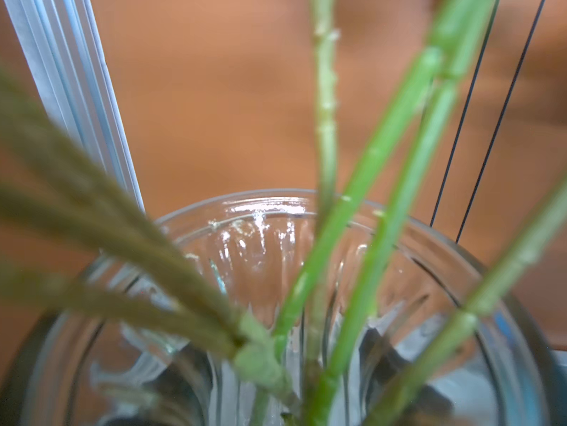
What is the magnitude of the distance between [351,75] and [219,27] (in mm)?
129

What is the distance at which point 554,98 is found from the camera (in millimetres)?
216

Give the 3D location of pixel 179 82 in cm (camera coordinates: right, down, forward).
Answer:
(-10.5, -12.4, 24.2)

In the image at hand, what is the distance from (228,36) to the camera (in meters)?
0.22

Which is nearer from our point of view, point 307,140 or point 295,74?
point 295,74

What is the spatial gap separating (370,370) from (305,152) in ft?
0.72

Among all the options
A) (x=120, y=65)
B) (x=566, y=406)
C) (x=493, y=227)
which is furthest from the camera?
(x=493, y=227)

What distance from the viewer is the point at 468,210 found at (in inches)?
10.66

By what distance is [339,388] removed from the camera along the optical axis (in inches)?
3.06

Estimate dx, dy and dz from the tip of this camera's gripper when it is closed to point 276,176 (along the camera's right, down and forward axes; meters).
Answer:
(-0.009, -0.088, 0.179)

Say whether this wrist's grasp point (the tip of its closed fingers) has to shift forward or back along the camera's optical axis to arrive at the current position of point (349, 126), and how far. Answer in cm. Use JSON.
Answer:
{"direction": "forward", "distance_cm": 14.9}

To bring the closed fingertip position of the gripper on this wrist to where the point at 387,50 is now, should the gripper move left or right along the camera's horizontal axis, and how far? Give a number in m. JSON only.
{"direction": "right", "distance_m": 0.093}

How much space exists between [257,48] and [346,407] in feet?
0.83

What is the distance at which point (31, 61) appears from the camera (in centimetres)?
20.6

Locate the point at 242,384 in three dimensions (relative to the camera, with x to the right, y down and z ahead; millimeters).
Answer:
(-12, 47, 71)

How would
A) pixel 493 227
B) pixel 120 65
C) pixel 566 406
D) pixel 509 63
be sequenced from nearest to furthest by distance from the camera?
pixel 566 406 → pixel 509 63 → pixel 120 65 → pixel 493 227

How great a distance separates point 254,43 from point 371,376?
251 millimetres

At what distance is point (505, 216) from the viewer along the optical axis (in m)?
0.27

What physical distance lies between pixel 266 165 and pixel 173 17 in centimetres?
15.3

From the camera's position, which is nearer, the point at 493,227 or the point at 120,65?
the point at 120,65

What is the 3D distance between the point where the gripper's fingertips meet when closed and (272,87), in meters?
0.22

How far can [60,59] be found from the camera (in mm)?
216

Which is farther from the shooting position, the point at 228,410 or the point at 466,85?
the point at 466,85

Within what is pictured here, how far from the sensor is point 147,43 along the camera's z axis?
9.03 inches

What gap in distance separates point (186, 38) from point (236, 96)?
64mm

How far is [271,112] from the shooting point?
9.66 inches

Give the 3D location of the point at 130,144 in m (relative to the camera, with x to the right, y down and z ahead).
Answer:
(-0.175, -0.073, 0.275)
